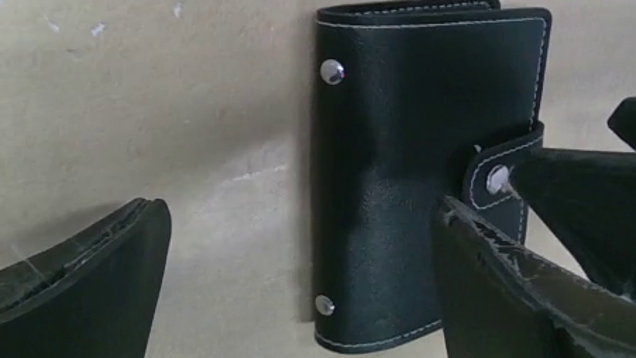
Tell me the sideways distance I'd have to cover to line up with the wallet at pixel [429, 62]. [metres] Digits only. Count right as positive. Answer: +0.037
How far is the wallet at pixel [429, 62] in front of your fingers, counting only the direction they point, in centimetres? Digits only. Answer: 4.6
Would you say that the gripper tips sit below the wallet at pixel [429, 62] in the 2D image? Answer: yes
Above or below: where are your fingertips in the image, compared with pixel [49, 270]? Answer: above
